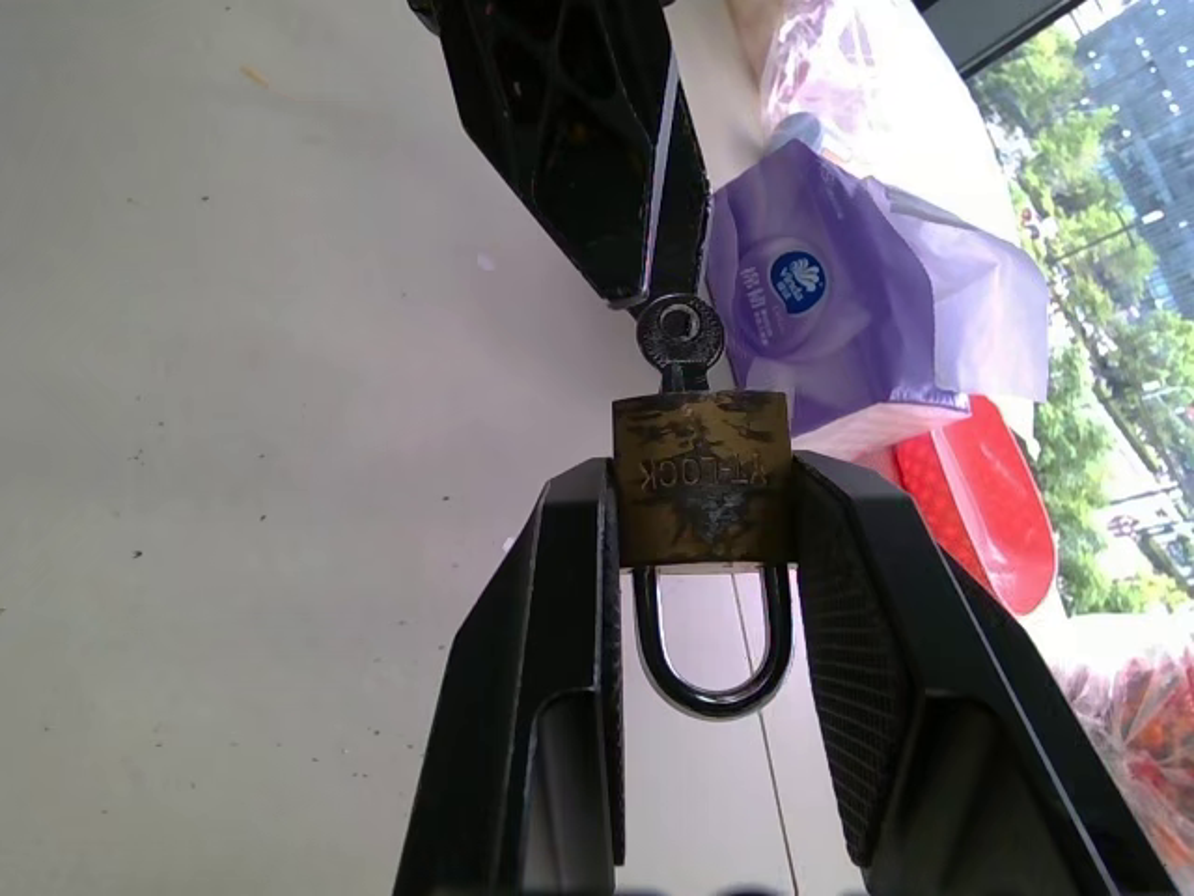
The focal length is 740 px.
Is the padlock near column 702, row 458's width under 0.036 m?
Yes
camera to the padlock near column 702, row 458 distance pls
About 95 mm from the camera.
